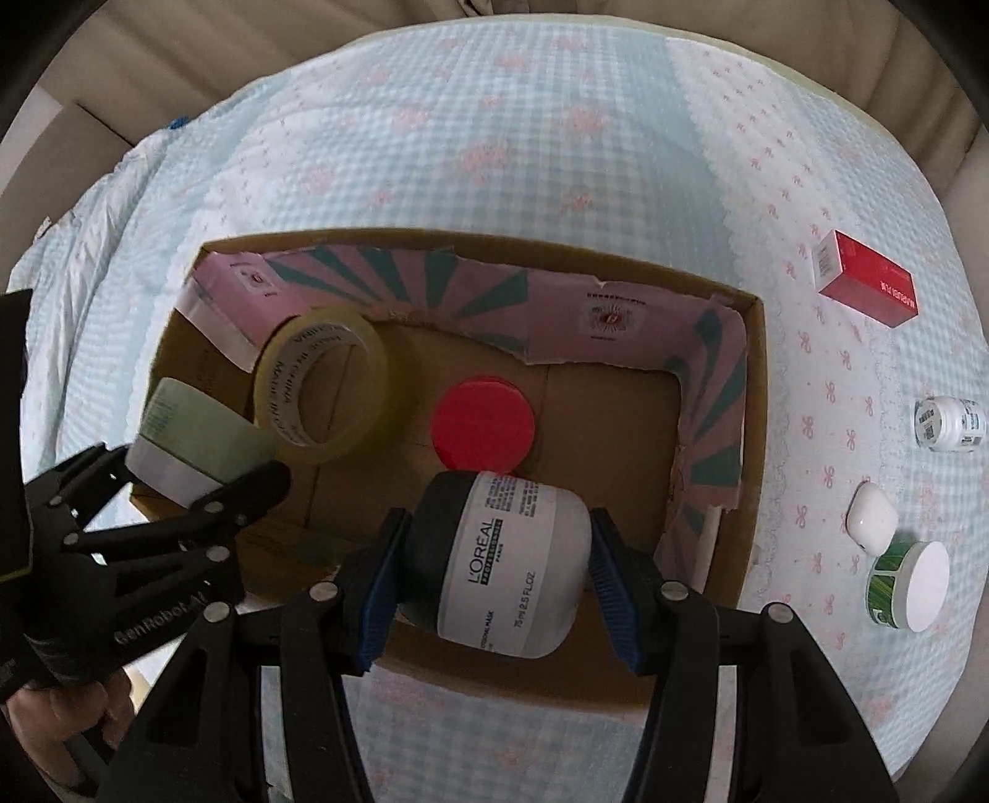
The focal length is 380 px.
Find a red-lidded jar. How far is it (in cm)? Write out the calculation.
Location: (483, 420)
Opposite edges: (430, 419), (535, 428)
Apparent size = √((535 - 430)² + (428 - 419)²) = 105 px
Real size ≈ 5.3 cm
Distance from the camera = focal length × real size / apparent size = 380 × 5.3 / 105 = 19.2 cm
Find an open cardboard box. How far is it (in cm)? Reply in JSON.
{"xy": [758, 396], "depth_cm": 11.6}
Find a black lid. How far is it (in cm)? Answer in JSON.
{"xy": [431, 551], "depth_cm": 9.4}
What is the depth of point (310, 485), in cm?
23.2
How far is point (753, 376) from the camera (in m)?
0.12
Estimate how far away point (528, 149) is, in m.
0.26
